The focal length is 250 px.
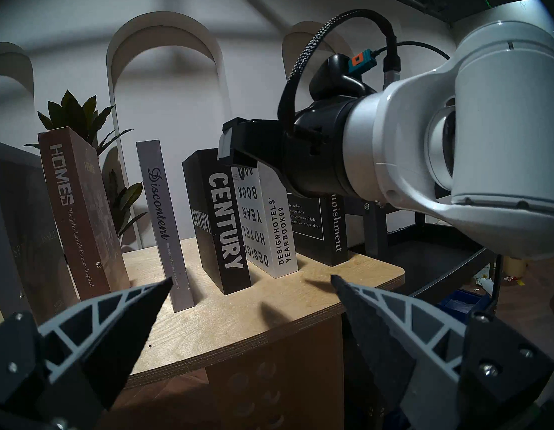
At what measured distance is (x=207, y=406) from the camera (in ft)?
3.113

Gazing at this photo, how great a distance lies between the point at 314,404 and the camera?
21.37 inches

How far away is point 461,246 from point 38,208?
3.777 ft

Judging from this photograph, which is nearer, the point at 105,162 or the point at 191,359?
the point at 191,359

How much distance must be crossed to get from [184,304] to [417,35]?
4.154 m

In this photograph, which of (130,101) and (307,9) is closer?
(130,101)

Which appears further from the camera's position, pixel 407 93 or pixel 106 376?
pixel 407 93

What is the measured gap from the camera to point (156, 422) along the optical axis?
851mm

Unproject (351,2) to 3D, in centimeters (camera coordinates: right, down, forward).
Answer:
(77.7, -210.4, 212.8)

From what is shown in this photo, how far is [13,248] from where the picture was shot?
0.691 ft

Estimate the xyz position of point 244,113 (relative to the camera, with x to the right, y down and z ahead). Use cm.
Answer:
(-23.0, -74.5, 174.0)

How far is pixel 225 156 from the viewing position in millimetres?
209

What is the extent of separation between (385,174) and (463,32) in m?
5.036

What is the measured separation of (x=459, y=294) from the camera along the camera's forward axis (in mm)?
866

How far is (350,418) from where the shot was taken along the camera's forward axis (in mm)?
595

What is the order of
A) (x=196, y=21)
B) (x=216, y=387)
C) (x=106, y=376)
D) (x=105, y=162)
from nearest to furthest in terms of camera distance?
(x=106, y=376) → (x=216, y=387) → (x=105, y=162) → (x=196, y=21)

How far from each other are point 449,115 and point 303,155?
9.7 centimetres

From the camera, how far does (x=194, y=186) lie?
379 mm

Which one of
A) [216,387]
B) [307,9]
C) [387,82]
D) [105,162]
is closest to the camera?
[387,82]

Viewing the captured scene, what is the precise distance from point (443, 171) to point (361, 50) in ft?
8.755

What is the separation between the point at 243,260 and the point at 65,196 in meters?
0.257

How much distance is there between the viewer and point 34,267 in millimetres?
250

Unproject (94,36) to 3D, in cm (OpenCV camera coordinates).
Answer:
(-116.9, -117.5, 124.0)
